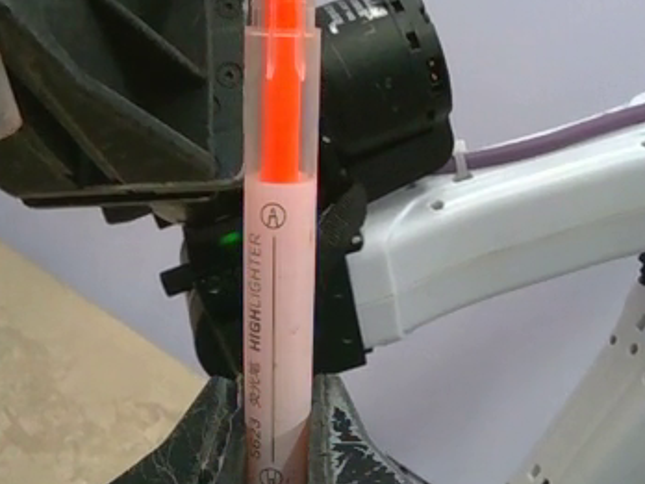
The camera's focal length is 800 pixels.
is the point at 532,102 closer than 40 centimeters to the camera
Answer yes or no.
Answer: no
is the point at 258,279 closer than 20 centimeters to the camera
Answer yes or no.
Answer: yes
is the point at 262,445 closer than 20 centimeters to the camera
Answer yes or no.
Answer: yes
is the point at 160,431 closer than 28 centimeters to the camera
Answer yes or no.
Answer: no
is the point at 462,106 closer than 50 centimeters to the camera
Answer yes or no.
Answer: no
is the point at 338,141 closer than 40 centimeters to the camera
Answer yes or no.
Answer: yes
